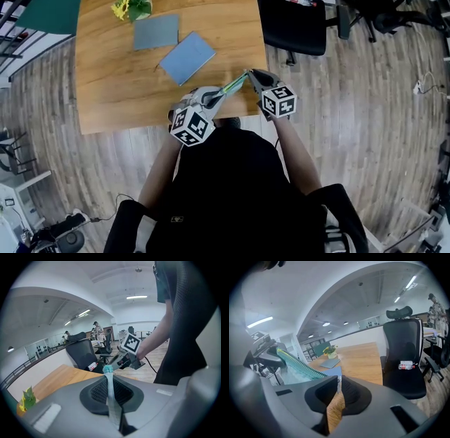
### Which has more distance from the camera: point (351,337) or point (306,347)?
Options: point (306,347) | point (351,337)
point (306,347)

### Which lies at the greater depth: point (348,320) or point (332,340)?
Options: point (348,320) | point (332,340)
point (348,320)

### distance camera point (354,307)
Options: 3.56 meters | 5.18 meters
3.56 meters

